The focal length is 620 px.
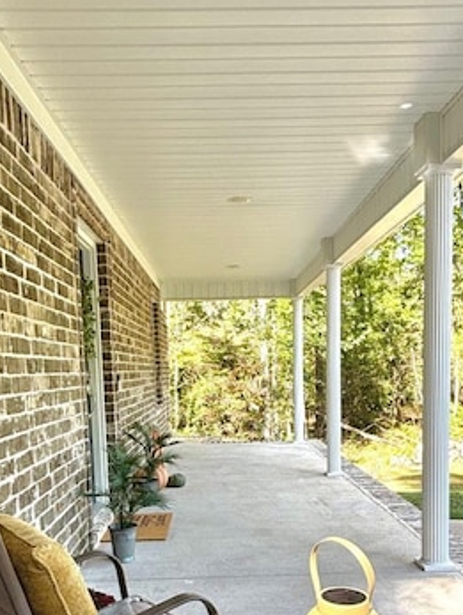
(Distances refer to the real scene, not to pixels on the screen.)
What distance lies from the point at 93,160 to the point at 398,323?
34.8ft

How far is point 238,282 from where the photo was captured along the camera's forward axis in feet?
36.9

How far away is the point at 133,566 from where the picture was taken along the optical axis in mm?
3871

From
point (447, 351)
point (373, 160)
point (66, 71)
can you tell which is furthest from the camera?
point (373, 160)

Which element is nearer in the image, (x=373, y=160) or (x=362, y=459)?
(x=373, y=160)

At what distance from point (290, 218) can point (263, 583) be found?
13.7 ft

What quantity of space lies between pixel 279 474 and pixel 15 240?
518cm

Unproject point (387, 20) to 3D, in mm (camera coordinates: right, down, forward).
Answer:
(664, -1165, 2956)

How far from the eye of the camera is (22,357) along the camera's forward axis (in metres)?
3.06

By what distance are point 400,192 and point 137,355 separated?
375 cm

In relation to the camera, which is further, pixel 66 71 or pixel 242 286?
pixel 242 286

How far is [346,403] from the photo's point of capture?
48.4 feet

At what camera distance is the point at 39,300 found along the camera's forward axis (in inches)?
136

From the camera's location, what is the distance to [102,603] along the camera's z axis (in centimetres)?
213

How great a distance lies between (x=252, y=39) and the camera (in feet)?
10.2

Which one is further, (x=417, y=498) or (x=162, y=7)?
(x=417, y=498)

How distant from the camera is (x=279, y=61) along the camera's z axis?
10.8 feet

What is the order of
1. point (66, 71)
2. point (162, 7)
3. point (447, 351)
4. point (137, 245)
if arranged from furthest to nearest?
1. point (137, 245)
2. point (447, 351)
3. point (66, 71)
4. point (162, 7)

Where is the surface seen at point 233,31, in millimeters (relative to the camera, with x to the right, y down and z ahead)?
(9, -1146, 3017)

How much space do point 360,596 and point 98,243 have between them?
4.71m

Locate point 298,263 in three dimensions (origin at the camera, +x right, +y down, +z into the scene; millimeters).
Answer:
(997, -537, 9529)

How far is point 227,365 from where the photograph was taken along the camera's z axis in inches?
630

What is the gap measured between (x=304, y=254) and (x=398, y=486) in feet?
11.2
